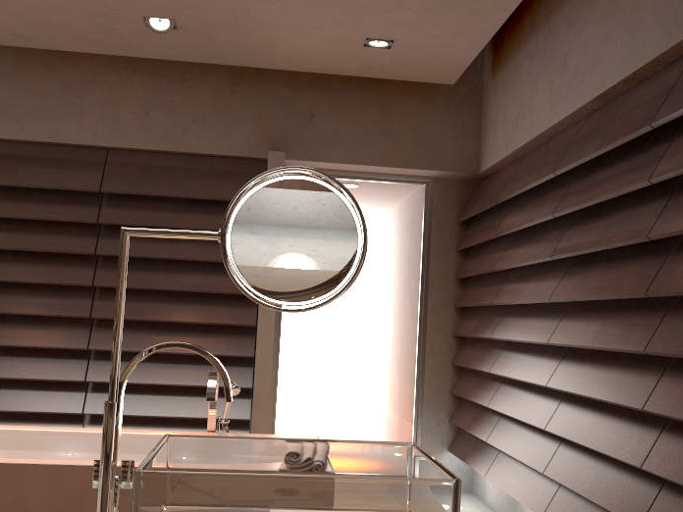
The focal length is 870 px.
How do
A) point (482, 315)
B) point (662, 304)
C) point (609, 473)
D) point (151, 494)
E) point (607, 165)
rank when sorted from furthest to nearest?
point (482, 315) → point (607, 165) → point (609, 473) → point (662, 304) → point (151, 494)

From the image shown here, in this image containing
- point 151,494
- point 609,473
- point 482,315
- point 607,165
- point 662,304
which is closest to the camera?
point 151,494

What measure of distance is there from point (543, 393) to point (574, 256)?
2.25ft

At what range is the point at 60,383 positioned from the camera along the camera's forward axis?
17.3 ft

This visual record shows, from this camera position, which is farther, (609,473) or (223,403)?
(223,403)

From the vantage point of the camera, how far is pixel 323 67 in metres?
5.16

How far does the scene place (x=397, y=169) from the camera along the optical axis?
5.59 meters

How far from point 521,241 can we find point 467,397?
116 centimetres

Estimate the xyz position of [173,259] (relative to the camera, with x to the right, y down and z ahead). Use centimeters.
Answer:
(-103, 2, 541)

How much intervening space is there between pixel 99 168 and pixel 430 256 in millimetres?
2176

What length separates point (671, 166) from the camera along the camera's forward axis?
2.74m

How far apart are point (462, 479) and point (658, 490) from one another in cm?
299

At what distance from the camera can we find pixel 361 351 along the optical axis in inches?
226

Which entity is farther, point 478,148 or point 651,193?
point 478,148

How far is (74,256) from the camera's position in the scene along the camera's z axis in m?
5.35

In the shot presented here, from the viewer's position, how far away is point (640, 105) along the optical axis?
10.4 ft

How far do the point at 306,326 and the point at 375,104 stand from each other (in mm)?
1504

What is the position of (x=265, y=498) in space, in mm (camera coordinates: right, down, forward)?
(-94, 301, 1083)

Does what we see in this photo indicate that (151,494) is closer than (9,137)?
Yes

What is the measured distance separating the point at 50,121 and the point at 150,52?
2.64 ft

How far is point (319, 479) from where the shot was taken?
3.58 feet

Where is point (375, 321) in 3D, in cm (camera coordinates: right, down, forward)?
(23, 43, 575)

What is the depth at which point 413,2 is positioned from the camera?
13.2 ft
